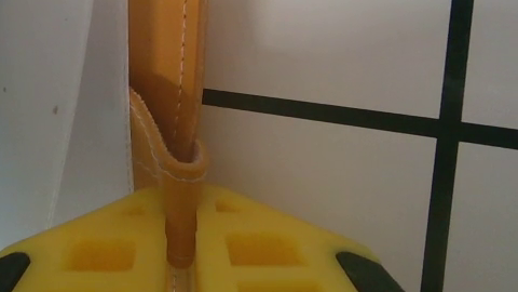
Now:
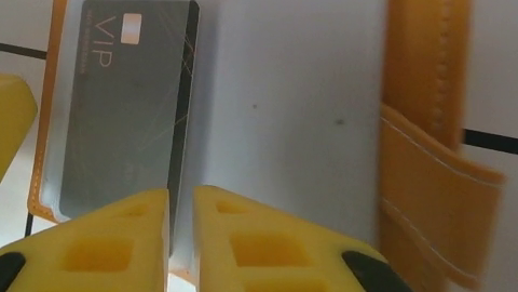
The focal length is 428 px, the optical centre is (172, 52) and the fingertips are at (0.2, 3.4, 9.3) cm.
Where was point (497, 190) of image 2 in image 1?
[199, 182]
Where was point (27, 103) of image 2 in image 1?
out of view
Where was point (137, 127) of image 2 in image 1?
out of view
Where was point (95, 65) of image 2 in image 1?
out of view
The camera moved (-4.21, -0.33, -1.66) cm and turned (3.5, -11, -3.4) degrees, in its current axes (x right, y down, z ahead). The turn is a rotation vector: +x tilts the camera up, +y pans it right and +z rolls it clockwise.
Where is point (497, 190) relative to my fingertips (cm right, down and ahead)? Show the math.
In image 1: (199, 182)
Lens distortion: small
With the camera's turn undone = (199, 182) rotated by (-3.5, 11, 3.4) degrees = (276, 220)
Shift in x = 276 − 497 = -221 px
Pixels from centre = 276 − 172 = 104 px
Depth = (focal length × move right − pixels from centre × move ahead) ÷ shift = (428 × (-4.21) − 104 × (-1.66)) ÷ (-221) = (-1801.88 − (-172.64)) ÷ (-221) = -1629.24 ÷ (-221) = 7.4 cm
Right of the camera = (x − centre x) × depth ÷ focal length = (497 − 172) × 7.4 ÷ 428 = 5.6 cm
Down from the camera = (y − centre y) × depth ÷ focal length = (190 − 52) × 7.4 ÷ 428 = 2.4 cm
Offset = (right, down, depth) − fingertips = (5.6, 2.4, 7.4) − (0.2, 3.4, 9.3) = (5.4, -1.0, -1.9) cm
Would closing now pinch that exact spot? no
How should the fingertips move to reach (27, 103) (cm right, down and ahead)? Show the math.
In image 1: out of view, so can't triangulate
Depth ≈ 15.6 cm
Right of the camera = (x − centre x) × depth ÷ focal length = (27 − 172) × 15.6 ÷ 428 = -5.3 cm
Down from the camera = (y − centre y) × depth ÷ focal length = (103 − 52) × 15.6 ÷ 428 = 1.9 cm
Offset = (right, down, depth) − fingertips = (-5.3, 1.9, 15.6) − (0.2, 3.4, 9.3) = (-5.5, -1.5, 6.3) cm
Would closing now pinch that exact spot? no
